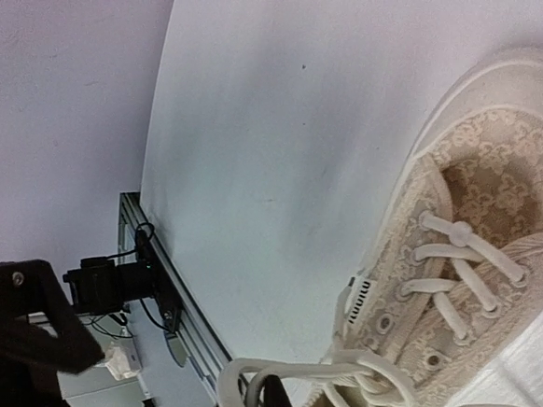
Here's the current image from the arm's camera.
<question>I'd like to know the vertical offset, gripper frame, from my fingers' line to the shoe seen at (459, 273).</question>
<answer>0.025 metres up</answer>
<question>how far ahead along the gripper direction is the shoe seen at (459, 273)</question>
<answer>0.024 metres</answer>
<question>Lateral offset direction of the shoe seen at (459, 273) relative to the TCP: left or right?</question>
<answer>right</answer>
